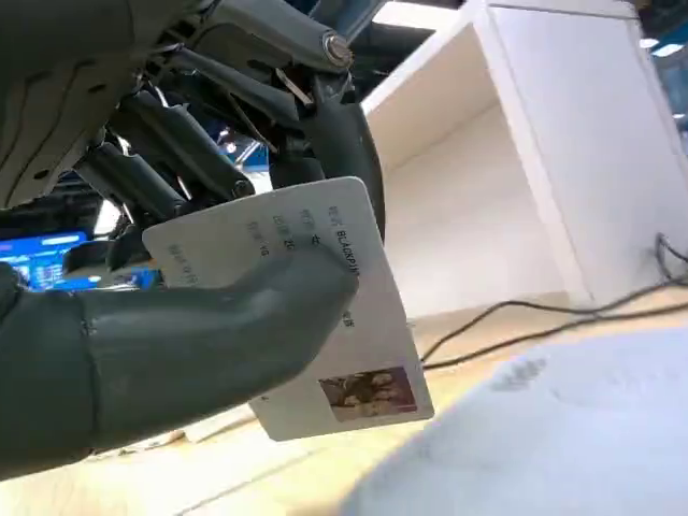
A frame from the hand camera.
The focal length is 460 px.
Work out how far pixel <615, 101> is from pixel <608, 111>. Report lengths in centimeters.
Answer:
1.4 cm
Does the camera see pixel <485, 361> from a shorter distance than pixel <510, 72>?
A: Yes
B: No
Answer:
A
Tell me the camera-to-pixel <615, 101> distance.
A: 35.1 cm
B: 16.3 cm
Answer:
A
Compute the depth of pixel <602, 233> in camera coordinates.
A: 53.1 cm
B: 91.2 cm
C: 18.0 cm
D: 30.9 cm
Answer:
D
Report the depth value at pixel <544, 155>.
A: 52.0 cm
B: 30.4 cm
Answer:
B
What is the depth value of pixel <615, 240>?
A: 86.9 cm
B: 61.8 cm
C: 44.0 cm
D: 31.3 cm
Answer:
D
